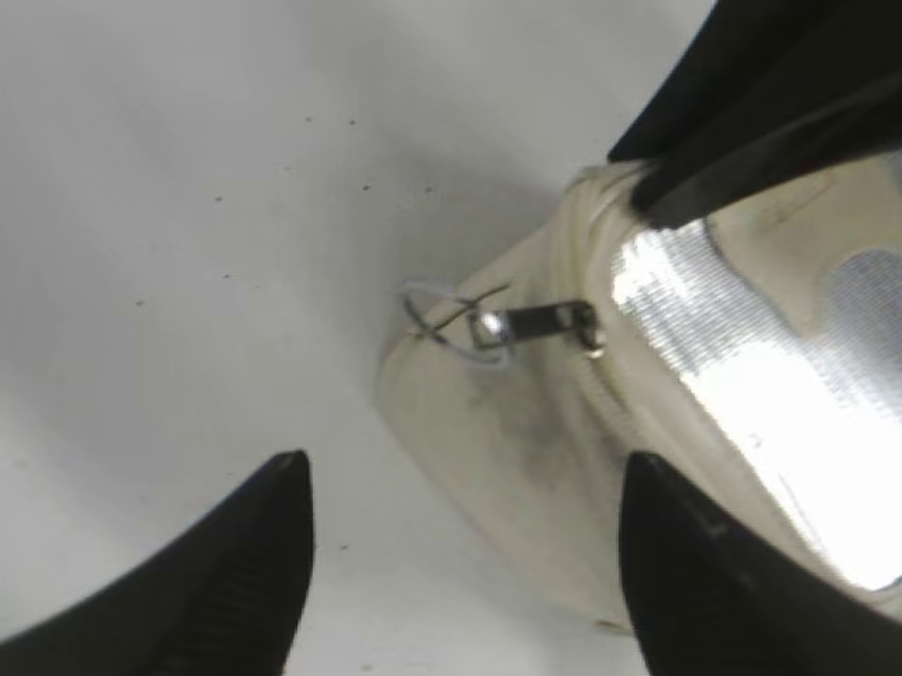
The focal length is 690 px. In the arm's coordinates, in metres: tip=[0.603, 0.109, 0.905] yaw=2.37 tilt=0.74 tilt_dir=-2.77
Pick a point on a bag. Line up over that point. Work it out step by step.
Bag: pixel (565, 465)
Where the gripper would land: (311, 520)
Offset right in the picture: about 0.053 m
Offset up in the picture: about 0.016 m
Picture right, in the arm's axes = (cos(yaw), sin(yaw)) = (cos(2.37), sin(2.37)) = (-0.717, 0.697)
Picture up, in the arm's axes = (-sin(yaw), cos(yaw)) = (-0.697, -0.717)
Move = offset right * picture right + offset up * picture up = 0.053 * (-0.717, 0.697) + 0.016 * (-0.697, -0.717) = (-0.049, 0.025) m
Target = tip + move = (0.603, 0.109) + (-0.049, 0.025) = (0.554, 0.134) m
Length of the move = sqrt((-0.049)^2 + 0.025^2) = 0.055 m
Lined up already (within 0.02 m)? 0.055 >= 0.02, so no
